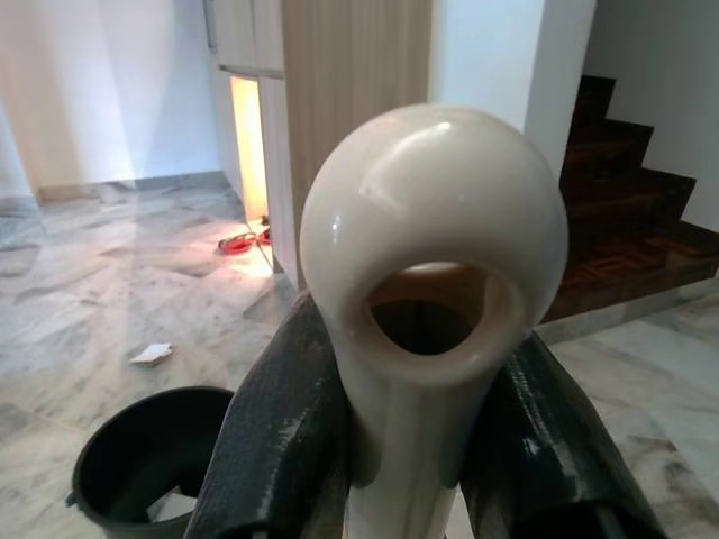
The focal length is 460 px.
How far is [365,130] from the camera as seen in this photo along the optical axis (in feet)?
0.21

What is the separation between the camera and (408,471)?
0.07 m

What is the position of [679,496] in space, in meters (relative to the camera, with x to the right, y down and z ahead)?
(0.616, 0.452, 0.910)

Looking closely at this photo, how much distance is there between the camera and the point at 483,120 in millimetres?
63

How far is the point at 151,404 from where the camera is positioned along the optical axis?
0.81m

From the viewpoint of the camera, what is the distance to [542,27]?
3.058 feet

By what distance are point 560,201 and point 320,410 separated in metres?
0.04

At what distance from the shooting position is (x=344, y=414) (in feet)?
0.22

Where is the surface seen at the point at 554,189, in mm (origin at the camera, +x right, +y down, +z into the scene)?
(26, -11, 64)

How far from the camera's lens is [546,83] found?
0.98 meters

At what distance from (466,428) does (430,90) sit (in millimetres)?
1379

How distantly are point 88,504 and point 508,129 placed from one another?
796mm

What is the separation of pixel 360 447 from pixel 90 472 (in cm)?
83.4

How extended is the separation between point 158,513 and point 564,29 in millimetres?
1240

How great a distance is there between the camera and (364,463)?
72 millimetres

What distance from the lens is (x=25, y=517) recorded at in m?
0.88

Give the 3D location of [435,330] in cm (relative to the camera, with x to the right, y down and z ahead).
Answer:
(1.0, 0.9, 6.4)

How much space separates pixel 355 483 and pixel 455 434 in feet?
0.08
